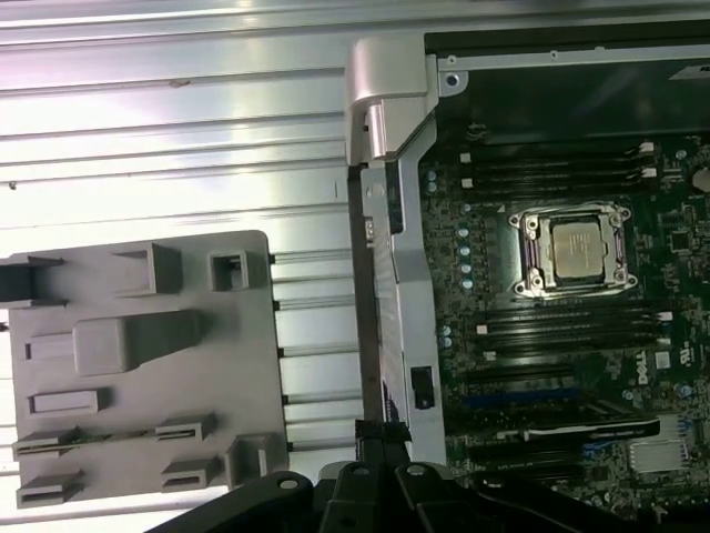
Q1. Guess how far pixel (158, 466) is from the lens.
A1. 35.6 centimeters

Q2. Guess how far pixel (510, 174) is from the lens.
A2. 36.0 centimeters

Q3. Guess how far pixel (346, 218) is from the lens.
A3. 37.5 centimeters

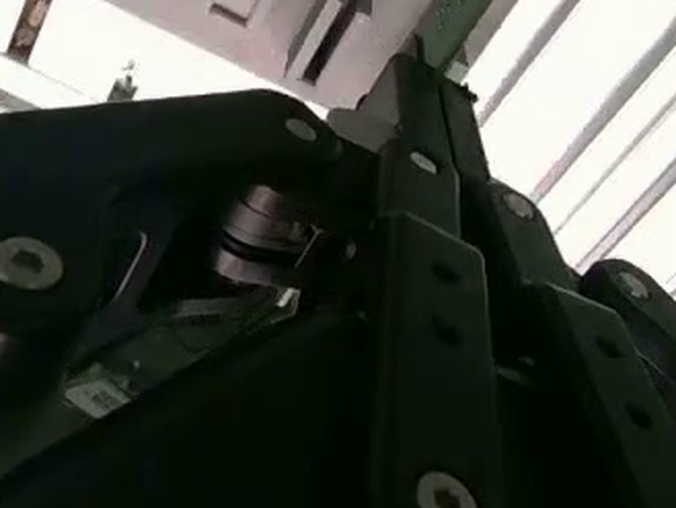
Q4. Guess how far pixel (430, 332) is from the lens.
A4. 8.6 centimeters

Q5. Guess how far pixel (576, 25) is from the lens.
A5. 27.6 centimeters

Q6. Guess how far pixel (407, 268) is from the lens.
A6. 9.3 centimeters

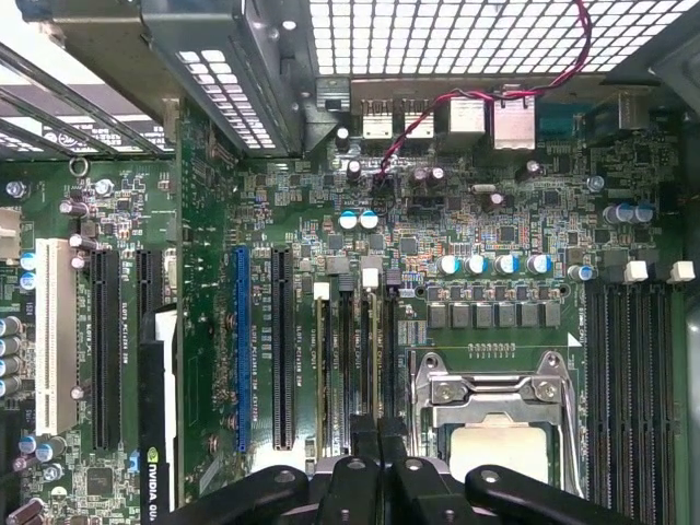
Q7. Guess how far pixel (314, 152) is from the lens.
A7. 20.2 centimeters

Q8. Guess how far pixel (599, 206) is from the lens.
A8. 20.1 centimeters

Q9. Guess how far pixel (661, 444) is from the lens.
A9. 19.6 centimeters

